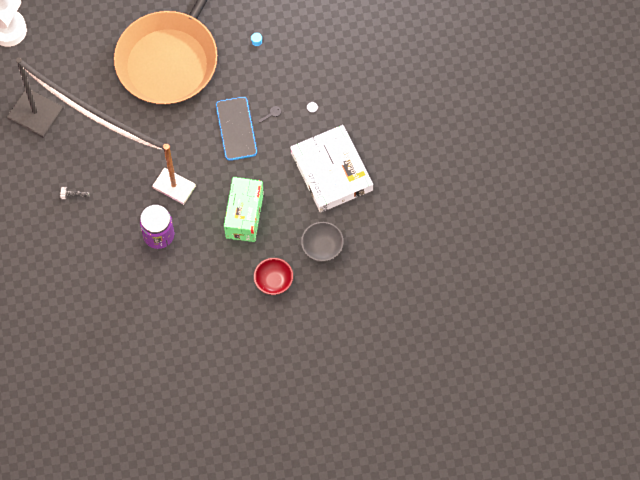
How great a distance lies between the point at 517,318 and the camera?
17.901ft

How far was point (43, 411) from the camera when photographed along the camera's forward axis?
212.57 inches

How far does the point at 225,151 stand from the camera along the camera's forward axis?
5618 millimetres

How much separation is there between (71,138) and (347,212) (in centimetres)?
66.6

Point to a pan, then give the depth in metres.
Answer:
(166,56), 5.718 metres

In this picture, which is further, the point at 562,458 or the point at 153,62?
the point at 153,62

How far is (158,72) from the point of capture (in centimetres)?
570.3

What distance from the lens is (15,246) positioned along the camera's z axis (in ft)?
18.21

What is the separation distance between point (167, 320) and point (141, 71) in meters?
0.62

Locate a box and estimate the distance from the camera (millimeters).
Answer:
(243, 209), 5493 millimeters

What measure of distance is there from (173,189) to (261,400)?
54.4 cm

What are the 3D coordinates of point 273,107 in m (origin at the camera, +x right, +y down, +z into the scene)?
(-0.108, -0.307, 5.662)

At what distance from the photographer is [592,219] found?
5542mm

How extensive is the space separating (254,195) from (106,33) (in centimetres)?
57.8

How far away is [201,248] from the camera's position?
5.54m

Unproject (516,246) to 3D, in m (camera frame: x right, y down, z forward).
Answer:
(0.444, 0.015, 5.521)

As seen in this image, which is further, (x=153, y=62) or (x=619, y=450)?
(x=153, y=62)

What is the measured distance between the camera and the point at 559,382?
5397mm
